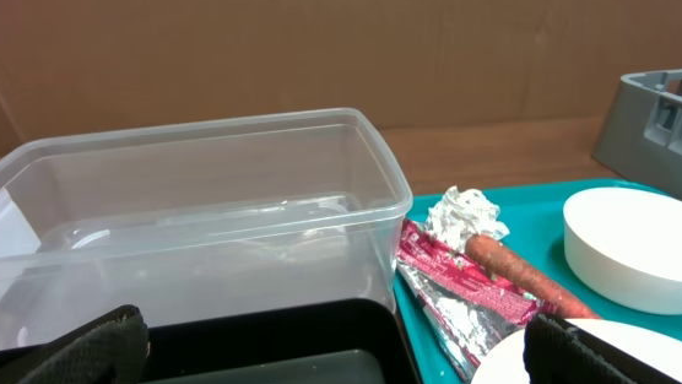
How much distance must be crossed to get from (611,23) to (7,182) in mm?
745

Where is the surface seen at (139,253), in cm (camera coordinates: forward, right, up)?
(22.8, -11.6, -3.5)

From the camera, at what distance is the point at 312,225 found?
24.2 cm

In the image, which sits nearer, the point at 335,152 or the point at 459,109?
the point at 335,152

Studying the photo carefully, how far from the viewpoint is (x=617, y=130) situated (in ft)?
1.569

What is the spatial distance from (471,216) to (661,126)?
255 millimetres

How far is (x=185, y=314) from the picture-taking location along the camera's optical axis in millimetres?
264

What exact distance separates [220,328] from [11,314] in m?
0.126

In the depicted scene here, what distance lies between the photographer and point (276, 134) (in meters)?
0.394

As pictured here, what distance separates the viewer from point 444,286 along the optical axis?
0.295 meters

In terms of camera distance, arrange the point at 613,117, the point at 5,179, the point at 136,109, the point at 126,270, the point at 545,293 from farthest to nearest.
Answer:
the point at 136,109, the point at 613,117, the point at 5,179, the point at 545,293, the point at 126,270

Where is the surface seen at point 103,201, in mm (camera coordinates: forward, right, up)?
(399, -240, -10)

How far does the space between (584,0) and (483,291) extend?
1.599 ft

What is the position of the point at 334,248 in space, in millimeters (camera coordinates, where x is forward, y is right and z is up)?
(255, -4, -36)

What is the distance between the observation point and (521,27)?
56.1 centimetres

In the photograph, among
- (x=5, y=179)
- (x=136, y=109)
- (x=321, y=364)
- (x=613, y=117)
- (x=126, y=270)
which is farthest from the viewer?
(x=136, y=109)

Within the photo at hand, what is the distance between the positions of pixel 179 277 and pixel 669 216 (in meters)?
0.389

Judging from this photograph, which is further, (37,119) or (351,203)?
(37,119)

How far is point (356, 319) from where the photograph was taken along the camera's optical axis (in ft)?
0.880

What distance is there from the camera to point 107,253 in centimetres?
22.6

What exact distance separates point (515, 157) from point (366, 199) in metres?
0.262

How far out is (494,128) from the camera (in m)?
0.610

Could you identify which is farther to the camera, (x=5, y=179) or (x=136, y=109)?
(x=136, y=109)
